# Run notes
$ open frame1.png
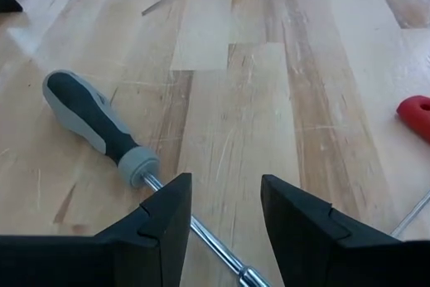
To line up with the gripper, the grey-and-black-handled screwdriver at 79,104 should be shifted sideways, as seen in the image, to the right.
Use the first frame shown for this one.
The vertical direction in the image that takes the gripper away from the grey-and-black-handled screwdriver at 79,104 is down.
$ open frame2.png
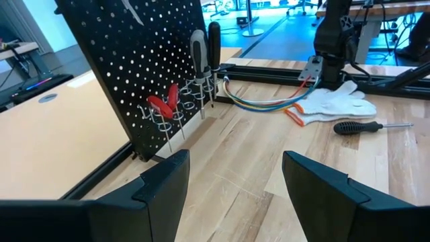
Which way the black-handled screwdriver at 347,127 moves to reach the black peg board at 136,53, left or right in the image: left.
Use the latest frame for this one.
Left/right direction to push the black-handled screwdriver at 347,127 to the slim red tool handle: left.
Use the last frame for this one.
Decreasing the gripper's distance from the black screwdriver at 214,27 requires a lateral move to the left.
